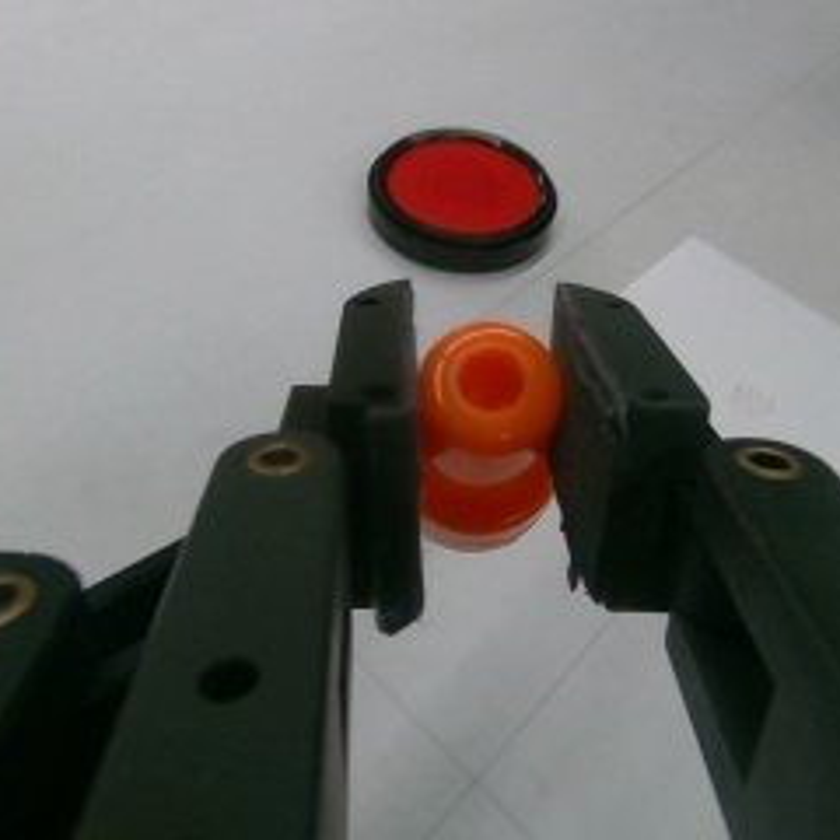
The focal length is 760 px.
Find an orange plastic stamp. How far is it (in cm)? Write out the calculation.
Location: (488, 372)
Edge pixels: (490, 323), (490, 547)
Apparent size = 547 - 323 = 224 px
Physical size ≈ 3.2 cm
Depth = focal length * physical size / apparent size = 760 * 3.2 / 224 = 10.9 cm
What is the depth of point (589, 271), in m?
0.268
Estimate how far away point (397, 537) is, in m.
0.084
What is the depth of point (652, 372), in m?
0.088
